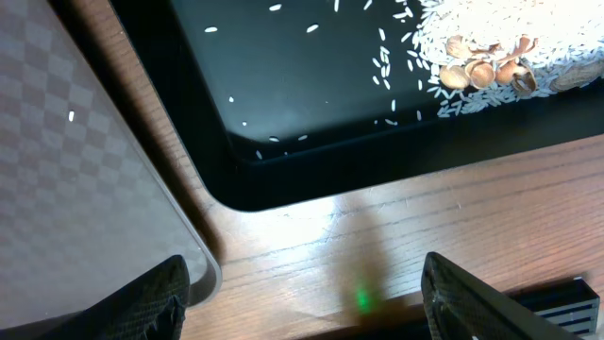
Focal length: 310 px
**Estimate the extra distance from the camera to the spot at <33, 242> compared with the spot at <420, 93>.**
5.9 cm

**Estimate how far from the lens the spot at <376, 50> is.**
17.2 cm

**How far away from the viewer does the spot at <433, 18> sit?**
16.2 cm

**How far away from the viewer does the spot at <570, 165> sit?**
21.8 cm

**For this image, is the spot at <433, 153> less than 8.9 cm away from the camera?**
no

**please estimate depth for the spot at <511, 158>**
21.4 cm

